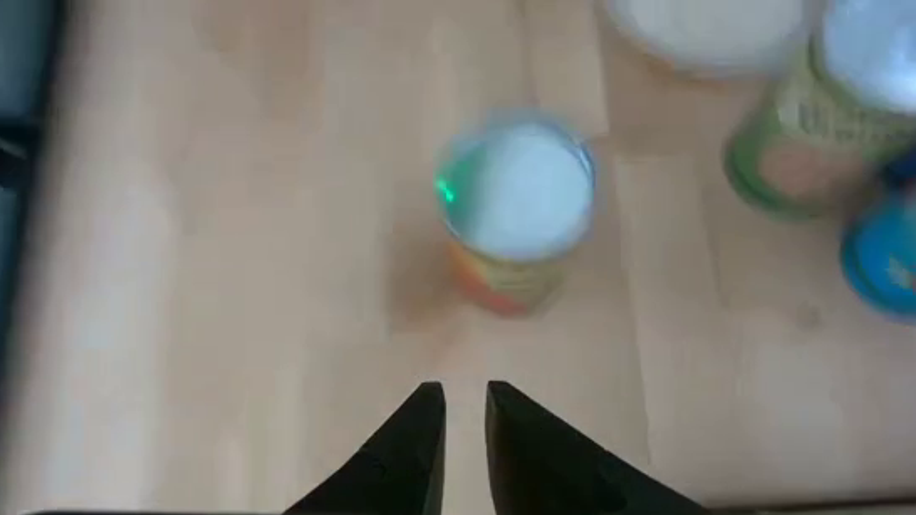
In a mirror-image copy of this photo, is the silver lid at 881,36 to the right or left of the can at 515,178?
left
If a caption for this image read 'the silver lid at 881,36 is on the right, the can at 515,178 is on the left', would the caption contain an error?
no
